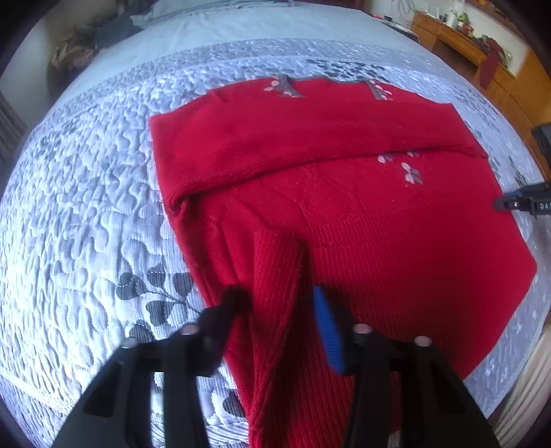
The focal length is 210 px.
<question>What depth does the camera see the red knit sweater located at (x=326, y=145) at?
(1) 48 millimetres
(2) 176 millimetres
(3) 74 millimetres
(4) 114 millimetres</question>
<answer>(2) 176 millimetres</answer>
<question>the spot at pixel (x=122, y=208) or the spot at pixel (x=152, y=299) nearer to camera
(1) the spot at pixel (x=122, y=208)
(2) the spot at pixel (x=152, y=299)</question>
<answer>(2) the spot at pixel (x=152, y=299)</answer>
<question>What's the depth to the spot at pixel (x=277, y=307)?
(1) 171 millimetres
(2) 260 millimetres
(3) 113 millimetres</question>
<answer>(3) 113 millimetres</answer>
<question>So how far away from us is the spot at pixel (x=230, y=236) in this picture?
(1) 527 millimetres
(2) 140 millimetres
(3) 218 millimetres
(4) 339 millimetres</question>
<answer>(2) 140 millimetres</answer>
